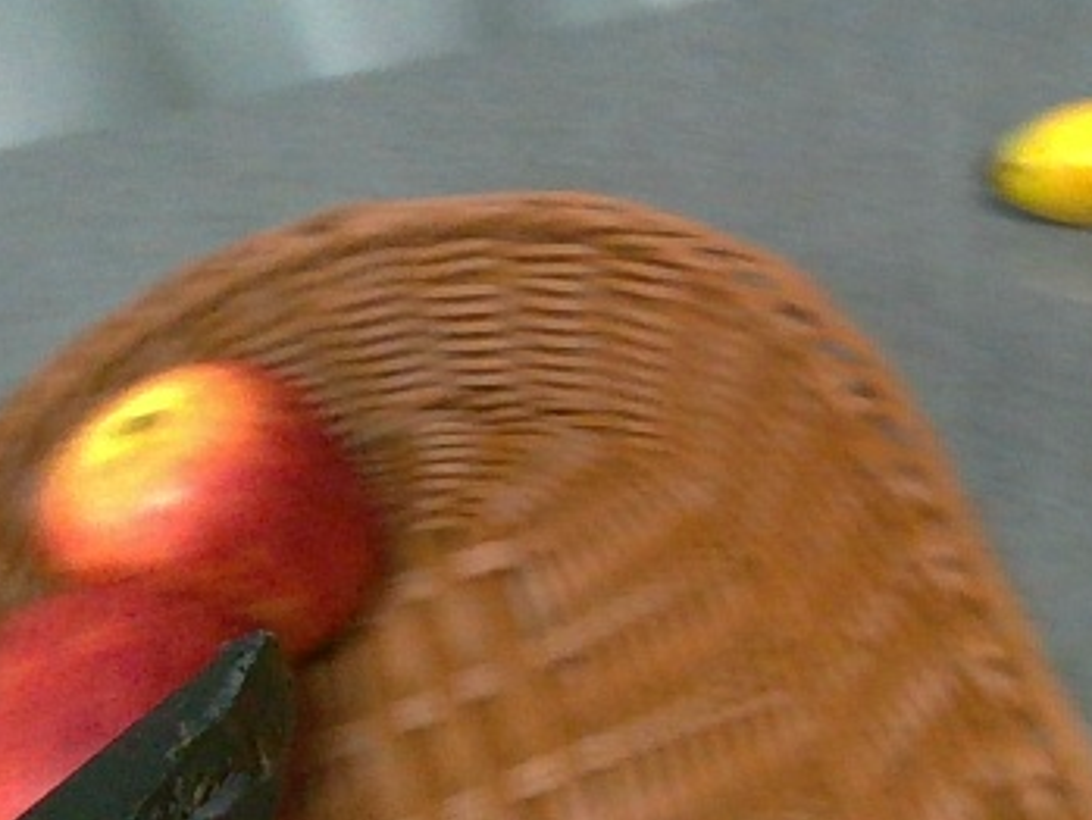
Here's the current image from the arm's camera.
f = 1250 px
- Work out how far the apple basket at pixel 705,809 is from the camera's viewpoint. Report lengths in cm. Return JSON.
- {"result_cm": 27.4}
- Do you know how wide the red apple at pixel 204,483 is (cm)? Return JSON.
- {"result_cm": 7.7}
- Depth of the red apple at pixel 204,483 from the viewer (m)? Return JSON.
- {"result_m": 0.273}
